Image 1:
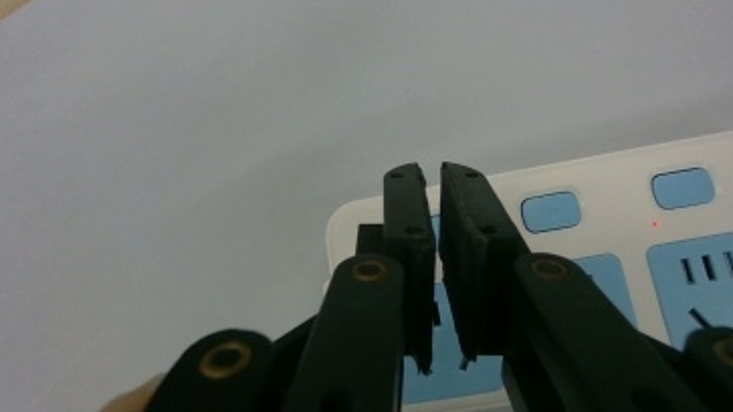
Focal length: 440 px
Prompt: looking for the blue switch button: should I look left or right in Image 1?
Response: Right

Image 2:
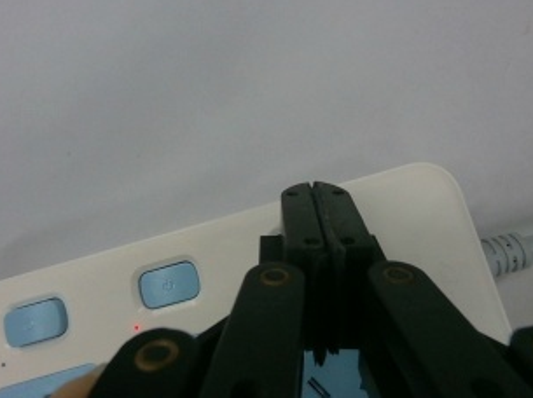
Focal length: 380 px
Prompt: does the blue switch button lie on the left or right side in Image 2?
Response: Left

